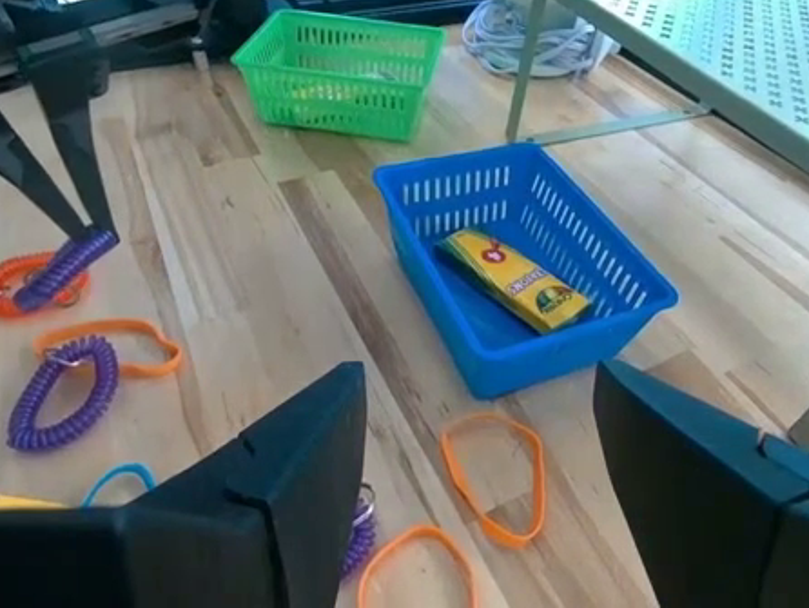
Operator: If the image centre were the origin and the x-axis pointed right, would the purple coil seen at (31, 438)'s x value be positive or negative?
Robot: negative
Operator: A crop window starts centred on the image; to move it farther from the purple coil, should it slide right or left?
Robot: right
